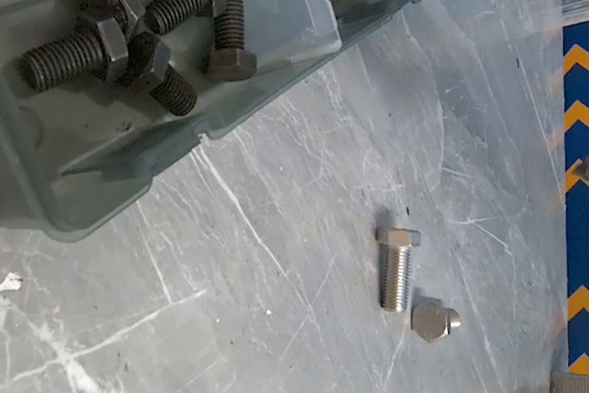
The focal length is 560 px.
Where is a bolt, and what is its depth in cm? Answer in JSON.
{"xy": [397, 240], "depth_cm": 35.4}
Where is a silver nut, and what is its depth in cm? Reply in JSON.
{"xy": [436, 319], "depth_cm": 38.9}
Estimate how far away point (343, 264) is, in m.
0.337
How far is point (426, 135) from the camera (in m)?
0.433
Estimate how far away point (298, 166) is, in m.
0.311
